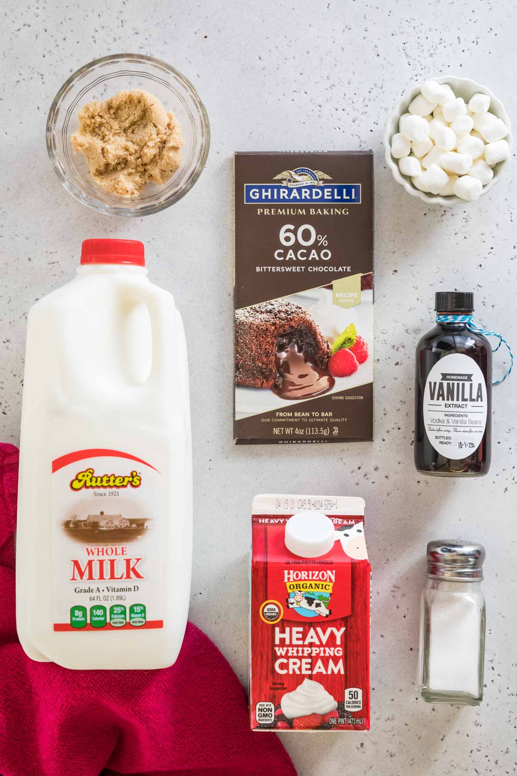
The true length of the milk jug, not its pixel size, is 23 centimetres.
In reality, the glass bowl at [105, 88] is 10 centimetres wide.
Tip to tip, the vanilla extract bottle measures about 11 centimetres.
Lengthwise, the heavy whipping cream carton comes in at around 13 centimetres.
The z-distance from the camera to the heavy whipping cream carton is 41 centimetres.
A gripper closing on the milk jug needs an opening of about 9 centimetres.
